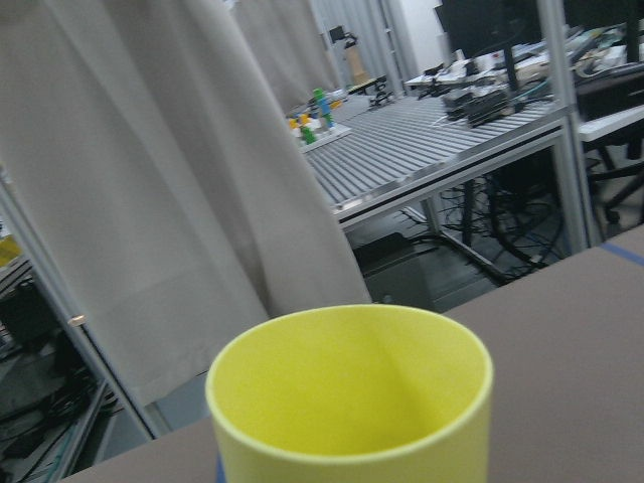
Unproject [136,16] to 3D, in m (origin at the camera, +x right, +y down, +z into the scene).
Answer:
(-0.266, -0.325, 0.666)

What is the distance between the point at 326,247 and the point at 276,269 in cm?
9.6

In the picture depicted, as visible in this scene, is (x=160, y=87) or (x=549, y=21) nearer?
(x=160, y=87)

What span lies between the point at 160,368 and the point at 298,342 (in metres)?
0.77

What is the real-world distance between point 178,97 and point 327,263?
0.36 meters

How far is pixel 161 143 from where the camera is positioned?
28.73 inches

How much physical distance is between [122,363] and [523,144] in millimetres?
870

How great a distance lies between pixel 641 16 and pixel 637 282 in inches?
36.23

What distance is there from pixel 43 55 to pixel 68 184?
0.608 ft

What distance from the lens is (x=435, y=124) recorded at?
47.82 inches

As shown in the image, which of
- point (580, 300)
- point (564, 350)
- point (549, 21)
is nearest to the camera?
point (564, 350)

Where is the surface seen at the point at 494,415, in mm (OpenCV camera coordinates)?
(123, 123, 334)

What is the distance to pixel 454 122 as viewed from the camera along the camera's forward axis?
1.16 metres

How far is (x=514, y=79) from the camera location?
135.1 cm

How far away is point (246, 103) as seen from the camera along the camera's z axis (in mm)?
726

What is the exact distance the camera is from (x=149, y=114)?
712mm

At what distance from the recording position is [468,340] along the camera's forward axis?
129 millimetres

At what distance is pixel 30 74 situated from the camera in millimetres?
667

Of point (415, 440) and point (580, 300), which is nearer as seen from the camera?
point (415, 440)

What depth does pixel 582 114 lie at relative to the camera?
38.43 inches

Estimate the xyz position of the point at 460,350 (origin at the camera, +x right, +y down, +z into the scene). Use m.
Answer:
(0.039, 0.030, 0.131)

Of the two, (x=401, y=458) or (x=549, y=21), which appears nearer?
(x=401, y=458)

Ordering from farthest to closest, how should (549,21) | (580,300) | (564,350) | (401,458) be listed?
(549,21) → (580,300) → (564,350) → (401,458)
